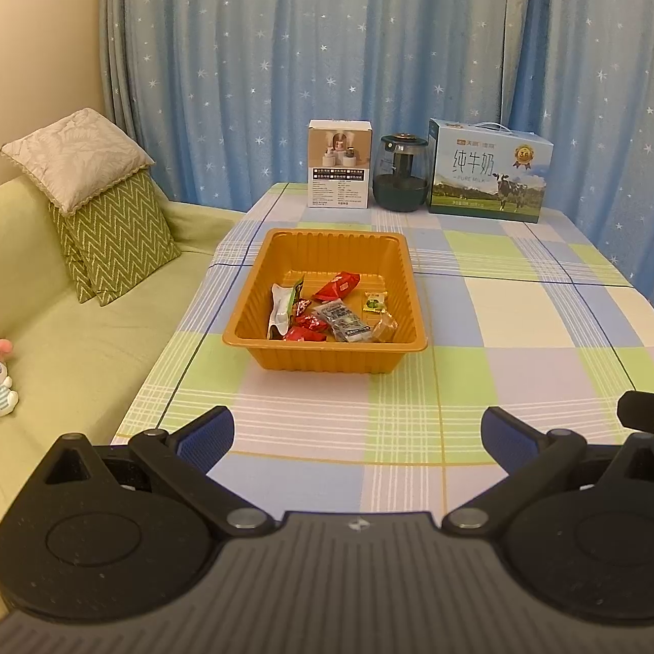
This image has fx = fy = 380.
Question: If the camera were level and pointing due north, would the milk carton case seen at 490,173 be toward the west or east?
Answer: east

Question: I want a half-size crop that includes the milk carton case seen at 490,173. Which half do I discard, left or right?
Answer: left

